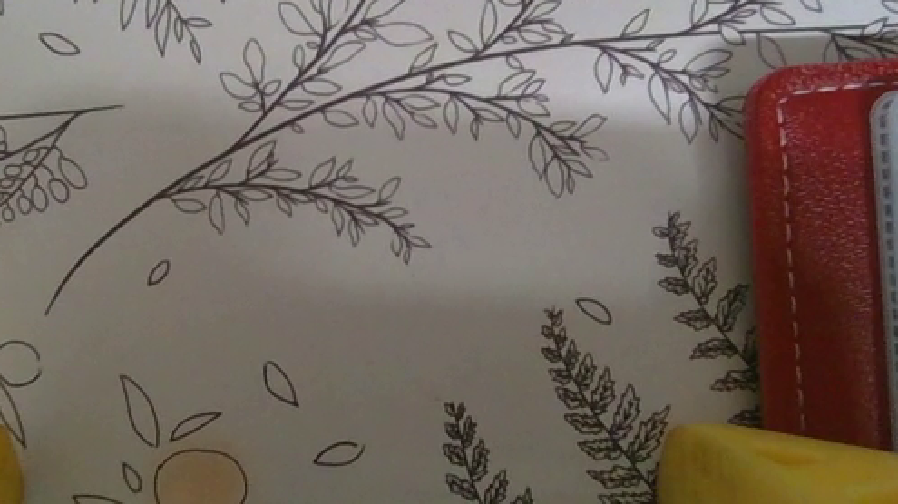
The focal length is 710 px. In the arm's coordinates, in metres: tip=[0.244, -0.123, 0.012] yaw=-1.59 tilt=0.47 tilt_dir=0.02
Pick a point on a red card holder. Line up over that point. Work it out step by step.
Red card holder: at (808, 111)
Where the gripper would land: (366, 449)
Gap right in the picture ≈ 0.055 m
Gap up in the picture ≈ 0.044 m
Picture right, in the arm's axes = (cos(yaw), sin(yaw)) = (cos(-1.59), sin(-1.59)) = (-0.019, -1.000)
Picture up, in the arm's axes = (-sin(yaw), cos(yaw)) = (1.000, -0.019)
Move = gap right × picture right + gap up × picture up = 0.055 × (-0.019, -1.000) + 0.044 × (1.000, -0.019) = (0.043, -0.056) m
Goal = tip + move = (0.244, -0.123) + (0.043, -0.056) = (0.287, -0.179) m
Length of the move = √(0.043² + (-0.056)²) = 0.071 m
Lined up before moving (within 0.02 m)? 0.071 ≥ 0.02, so no
